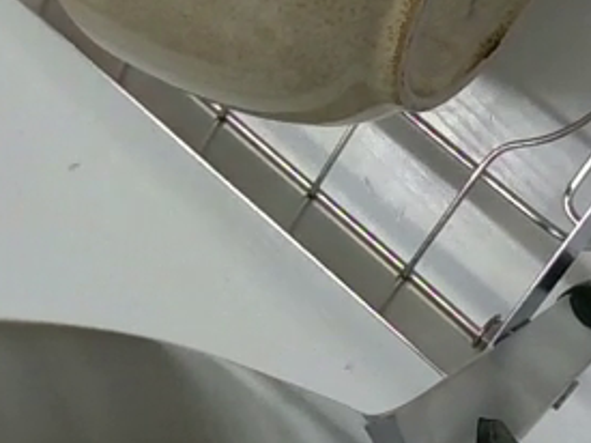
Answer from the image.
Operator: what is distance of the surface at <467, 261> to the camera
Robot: Approximately 10.9 inches.
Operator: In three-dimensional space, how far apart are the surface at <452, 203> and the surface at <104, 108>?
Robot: Approximately 6.0 inches.
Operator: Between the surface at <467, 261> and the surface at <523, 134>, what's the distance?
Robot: Approximately 1.8 inches.
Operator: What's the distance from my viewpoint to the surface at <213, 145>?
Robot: Approximately 12.9 inches.
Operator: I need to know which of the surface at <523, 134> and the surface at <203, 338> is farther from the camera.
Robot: The surface at <203, 338>.
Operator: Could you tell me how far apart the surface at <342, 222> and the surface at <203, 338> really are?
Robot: Approximately 3.3 inches.
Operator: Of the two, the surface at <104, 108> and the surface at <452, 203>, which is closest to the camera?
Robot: The surface at <452, 203>.
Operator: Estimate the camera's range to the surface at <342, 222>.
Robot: Approximately 11.9 inches.
